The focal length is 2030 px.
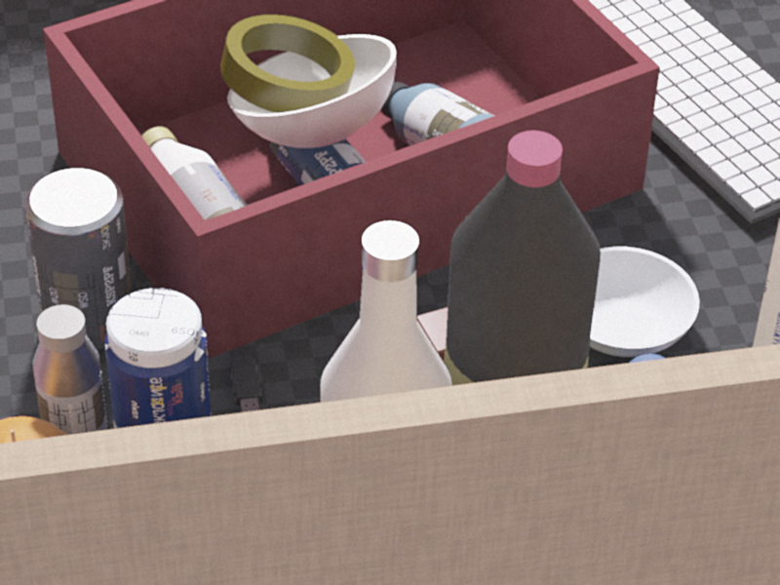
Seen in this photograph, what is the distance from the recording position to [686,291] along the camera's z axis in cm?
146.3

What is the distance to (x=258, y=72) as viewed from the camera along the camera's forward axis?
147.5 cm

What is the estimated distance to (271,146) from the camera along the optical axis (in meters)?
1.568

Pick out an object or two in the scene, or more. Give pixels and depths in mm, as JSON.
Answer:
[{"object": "bowl", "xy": [641, 303], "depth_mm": 1484}, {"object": "jar", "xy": [156, 360], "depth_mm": 1259}]

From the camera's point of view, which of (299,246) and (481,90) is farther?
(481,90)

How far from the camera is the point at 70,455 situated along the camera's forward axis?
33.59 inches

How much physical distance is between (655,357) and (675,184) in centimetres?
23.1

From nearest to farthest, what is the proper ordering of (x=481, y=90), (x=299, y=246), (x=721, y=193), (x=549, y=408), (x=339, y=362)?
(x=549, y=408) < (x=339, y=362) < (x=299, y=246) < (x=721, y=193) < (x=481, y=90)

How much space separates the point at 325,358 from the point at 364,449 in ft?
1.876

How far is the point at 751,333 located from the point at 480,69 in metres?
0.353

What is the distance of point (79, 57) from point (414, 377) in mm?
483

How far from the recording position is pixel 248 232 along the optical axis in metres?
1.380

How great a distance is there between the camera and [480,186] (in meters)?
1.477

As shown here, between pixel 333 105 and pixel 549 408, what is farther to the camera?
pixel 333 105

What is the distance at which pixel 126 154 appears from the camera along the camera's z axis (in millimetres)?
1438

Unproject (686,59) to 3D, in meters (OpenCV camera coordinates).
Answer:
(0.245, -0.192, 1.671)

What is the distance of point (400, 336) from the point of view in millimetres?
1123

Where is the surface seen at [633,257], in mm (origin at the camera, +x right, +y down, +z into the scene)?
(178, -25, 1486)
